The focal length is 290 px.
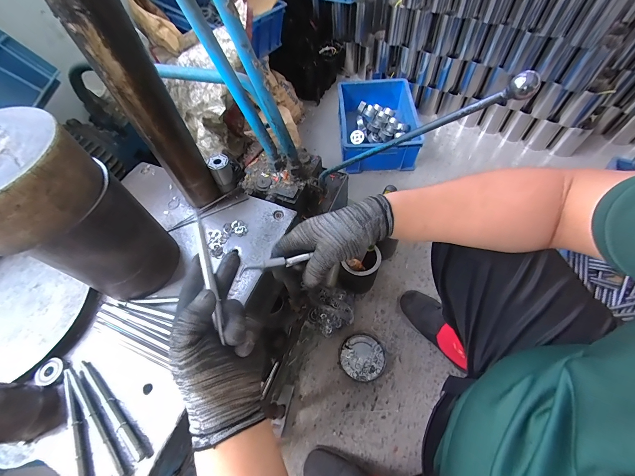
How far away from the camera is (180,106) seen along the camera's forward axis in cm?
69.7

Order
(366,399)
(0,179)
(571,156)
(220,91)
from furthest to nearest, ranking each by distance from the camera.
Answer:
1. (571,156)
2. (366,399)
3. (220,91)
4. (0,179)

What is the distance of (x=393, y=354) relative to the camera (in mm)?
802

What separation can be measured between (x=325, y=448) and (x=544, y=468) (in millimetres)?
574

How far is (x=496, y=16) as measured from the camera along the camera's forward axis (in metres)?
0.945

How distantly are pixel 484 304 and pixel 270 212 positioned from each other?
38.2 centimetres

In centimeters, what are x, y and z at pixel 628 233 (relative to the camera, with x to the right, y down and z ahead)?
(28.1, -0.4, 26.1)

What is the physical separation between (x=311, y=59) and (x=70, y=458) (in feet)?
4.896

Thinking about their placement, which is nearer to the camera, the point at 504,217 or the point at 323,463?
the point at 504,217

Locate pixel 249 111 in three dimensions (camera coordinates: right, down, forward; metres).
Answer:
(-0.135, -0.252, 0.573)

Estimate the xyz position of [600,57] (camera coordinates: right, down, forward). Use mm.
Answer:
(840, -537, 859)

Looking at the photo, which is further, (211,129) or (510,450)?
(211,129)

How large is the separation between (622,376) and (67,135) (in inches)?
21.59

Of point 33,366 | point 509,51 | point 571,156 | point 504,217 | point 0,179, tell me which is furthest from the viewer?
point 571,156

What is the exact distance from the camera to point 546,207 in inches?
13.24

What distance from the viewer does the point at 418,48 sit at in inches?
45.40

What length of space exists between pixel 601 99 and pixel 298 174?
1083 millimetres

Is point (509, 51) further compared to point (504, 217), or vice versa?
point (509, 51)

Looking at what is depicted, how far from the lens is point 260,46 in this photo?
106.3 centimetres

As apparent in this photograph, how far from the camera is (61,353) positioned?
0.420 m

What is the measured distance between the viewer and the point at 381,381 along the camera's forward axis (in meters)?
0.772

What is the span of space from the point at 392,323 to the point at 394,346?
66 millimetres

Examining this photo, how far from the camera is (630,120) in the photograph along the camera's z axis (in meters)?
1.076
